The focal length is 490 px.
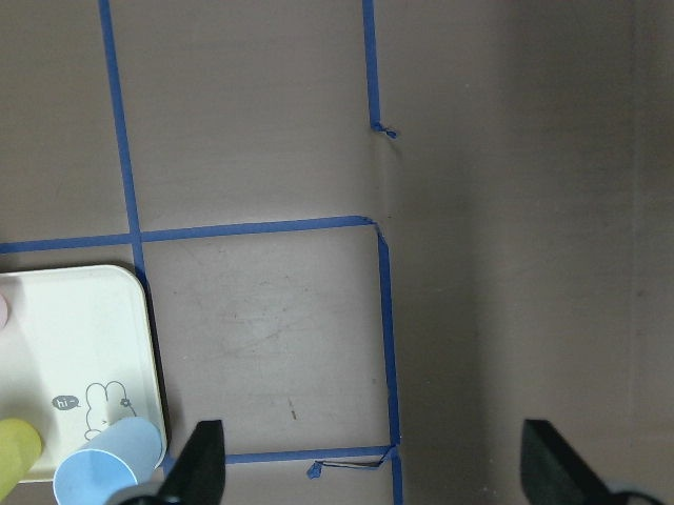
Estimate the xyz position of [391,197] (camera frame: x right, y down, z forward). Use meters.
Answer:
(0.049, -0.055, 0.465)

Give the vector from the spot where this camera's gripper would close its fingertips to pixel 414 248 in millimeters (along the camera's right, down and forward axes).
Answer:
(60, -63, 312)

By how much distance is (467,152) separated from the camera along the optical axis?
1.498ft

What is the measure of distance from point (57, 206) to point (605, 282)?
0.536 meters

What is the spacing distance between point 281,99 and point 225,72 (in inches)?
2.24

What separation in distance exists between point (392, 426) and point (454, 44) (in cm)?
37.5

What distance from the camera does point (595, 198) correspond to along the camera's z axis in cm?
46.0

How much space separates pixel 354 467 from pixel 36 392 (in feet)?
1.109

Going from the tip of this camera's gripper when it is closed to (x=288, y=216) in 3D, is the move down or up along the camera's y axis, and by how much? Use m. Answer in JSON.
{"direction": "up", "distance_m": 0.095}

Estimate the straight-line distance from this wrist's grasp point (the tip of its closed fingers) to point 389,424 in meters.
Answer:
0.361

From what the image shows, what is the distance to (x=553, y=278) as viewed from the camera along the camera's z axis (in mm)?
472

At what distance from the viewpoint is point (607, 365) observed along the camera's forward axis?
0.484 meters

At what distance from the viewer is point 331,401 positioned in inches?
19.58

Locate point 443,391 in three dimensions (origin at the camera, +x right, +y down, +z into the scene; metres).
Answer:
(0.105, 0.139, 0.493)

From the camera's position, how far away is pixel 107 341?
492mm

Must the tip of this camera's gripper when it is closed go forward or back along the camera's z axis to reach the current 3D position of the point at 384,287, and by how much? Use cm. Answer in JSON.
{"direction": "forward", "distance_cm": 31.8}

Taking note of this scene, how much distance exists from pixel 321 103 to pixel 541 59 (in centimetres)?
20.4

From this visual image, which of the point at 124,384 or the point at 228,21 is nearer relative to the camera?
the point at 228,21

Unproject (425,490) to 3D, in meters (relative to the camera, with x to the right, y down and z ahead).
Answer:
(0.090, 0.247, 0.510)

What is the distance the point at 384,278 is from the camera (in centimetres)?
47.7

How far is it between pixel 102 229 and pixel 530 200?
16.25 inches

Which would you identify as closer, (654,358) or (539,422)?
(539,422)

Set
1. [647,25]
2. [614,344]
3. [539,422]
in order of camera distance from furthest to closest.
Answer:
1. [614,344]
2. [647,25]
3. [539,422]

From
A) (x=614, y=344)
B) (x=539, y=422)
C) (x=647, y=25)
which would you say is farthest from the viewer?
(x=614, y=344)

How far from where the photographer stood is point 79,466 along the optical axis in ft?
1.502

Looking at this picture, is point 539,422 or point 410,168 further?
point 410,168

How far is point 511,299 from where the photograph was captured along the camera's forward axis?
47.7 centimetres
